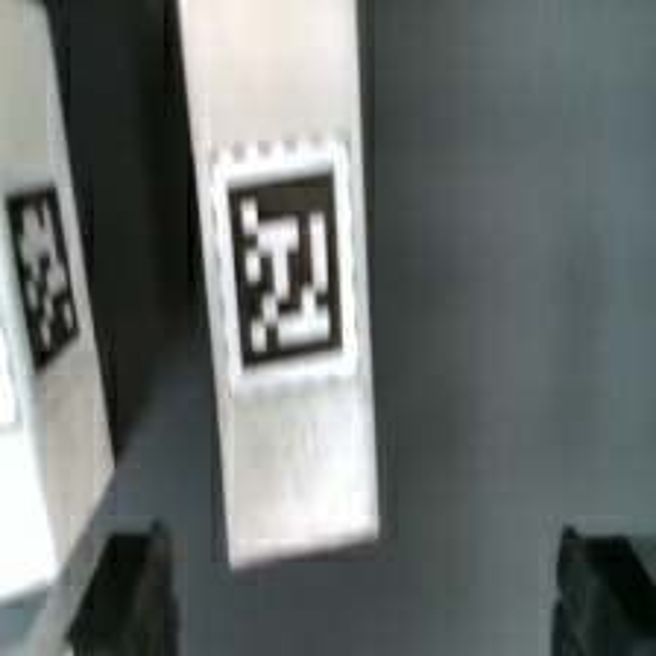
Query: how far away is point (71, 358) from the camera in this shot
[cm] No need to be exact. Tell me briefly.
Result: Depth: 10 cm.
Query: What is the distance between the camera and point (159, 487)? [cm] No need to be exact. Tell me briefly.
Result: About 12 cm.
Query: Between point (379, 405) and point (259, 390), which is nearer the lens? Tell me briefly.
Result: The nearer one is point (259, 390).
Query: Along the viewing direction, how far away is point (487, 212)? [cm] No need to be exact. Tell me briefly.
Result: 12 cm from the camera.
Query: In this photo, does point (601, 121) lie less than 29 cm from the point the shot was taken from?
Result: Yes.
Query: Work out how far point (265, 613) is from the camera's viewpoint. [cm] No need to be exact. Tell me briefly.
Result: Roughly 13 cm from the viewpoint.
